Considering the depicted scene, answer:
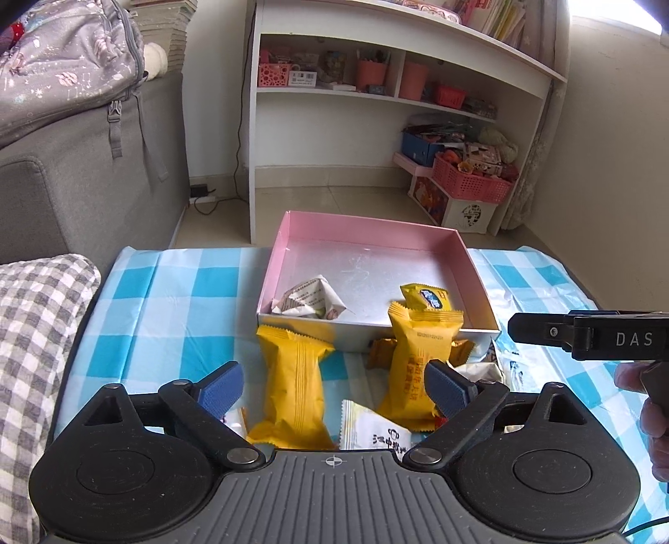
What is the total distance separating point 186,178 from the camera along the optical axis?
3.233ft

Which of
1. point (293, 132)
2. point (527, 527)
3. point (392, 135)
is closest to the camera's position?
point (527, 527)

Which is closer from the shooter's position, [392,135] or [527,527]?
[527,527]

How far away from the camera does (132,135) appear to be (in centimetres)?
46.8

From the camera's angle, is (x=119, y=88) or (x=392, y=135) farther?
(x=392, y=135)

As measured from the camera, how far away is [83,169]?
315 millimetres

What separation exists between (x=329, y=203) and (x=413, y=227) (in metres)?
0.820

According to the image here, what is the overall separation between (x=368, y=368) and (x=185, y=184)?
99.3cm

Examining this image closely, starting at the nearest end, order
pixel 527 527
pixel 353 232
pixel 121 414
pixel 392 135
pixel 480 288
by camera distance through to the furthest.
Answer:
pixel 527 527, pixel 121 414, pixel 480 288, pixel 353 232, pixel 392 135

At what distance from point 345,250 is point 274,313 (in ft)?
0.595

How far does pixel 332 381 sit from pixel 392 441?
9.4 centimetres

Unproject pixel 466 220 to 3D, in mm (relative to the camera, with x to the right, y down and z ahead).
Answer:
(515, -274, 1138)

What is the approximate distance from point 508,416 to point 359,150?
1332 millimetres

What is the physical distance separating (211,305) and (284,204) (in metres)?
0.891

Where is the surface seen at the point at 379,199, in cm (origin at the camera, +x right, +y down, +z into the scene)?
(18.5, -38.6, 128.7)

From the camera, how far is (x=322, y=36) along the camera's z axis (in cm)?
56.9

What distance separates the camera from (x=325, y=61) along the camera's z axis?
2.880 feet

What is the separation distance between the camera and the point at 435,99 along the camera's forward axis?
999 mm

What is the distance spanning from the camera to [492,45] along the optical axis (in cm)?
60.1

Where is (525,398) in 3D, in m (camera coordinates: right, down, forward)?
(0.062, 0.035, 0.083)

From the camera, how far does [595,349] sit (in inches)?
4.54

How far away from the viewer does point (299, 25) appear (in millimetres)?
537

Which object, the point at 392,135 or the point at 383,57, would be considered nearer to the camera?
the point at 383,57
